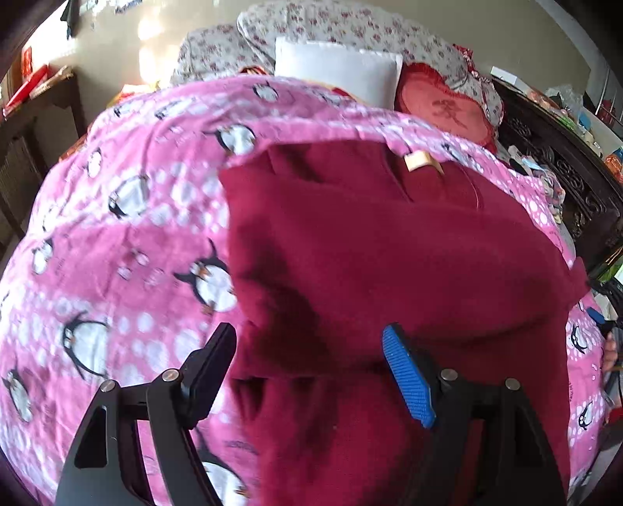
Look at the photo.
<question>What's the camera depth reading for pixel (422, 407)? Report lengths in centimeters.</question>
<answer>~6.4 cm</answer>
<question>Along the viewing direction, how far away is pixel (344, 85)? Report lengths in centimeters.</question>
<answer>~53.3 cm</answer>
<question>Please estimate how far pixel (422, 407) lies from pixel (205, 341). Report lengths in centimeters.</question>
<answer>~13.4 cm</answer>
